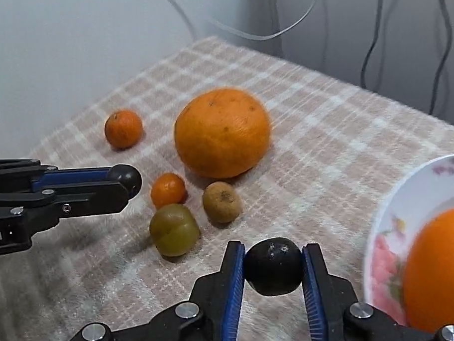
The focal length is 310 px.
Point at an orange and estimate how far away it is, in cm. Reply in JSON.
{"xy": [221, 132], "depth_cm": 20.2}
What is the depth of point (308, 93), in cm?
29.7
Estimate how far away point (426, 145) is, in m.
0.24
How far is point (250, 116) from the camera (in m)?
0.21
